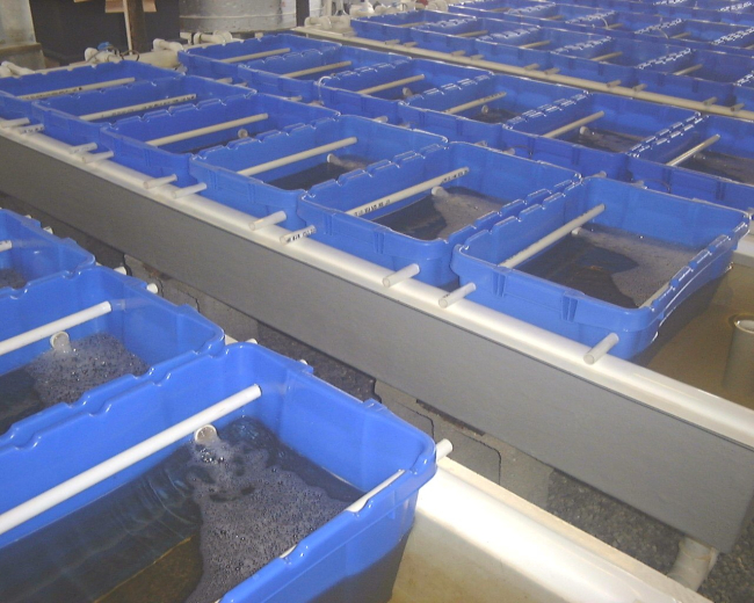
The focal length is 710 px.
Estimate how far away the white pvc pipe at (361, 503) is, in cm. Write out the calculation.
Endpoints: (351, 513), (451, 443)
Actual size ≈ 14.2 cm
Apparent size = √((451 − 351)² + (513 − 443)²) = 122 px
Depth = focal length × actual size ÷ apparent size = 710 × 14.2 ÷ 122 = 82.6 cm
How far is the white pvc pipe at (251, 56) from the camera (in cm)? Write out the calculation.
Endpoints: (222, 61), (290, 50)
Actual size ≈ 30.0 cm
Apparent size = √((290 − 222)² + (61 − 50)²) = 69 px
Depth = focal length × actual size ÷ apparent size = 710 × 30.0 ÷ 69 = 308.7 cm
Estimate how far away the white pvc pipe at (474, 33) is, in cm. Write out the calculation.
Endpoints: (459, 36), (488, 32)
Actual size ≈ 14.9 cm
Apparent size = √((488 − 459)² + (36 − 32)²) = 29 px
Depth = focal length × actual size ÷ apparent size = 710 × 14.9 ÷ 29 = 364.8 cm
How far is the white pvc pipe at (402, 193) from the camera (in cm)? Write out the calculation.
Endpoints: (350, 214), (469, 170)
Actual size ≈ 30.9 cm
Apparent size = √((469 − 350)² + (214 − 170)²) = 127 px
Depth = focal length × actual size ÷ apparent size = 710 × 30.9 ÷ 127 = 172.7 cm
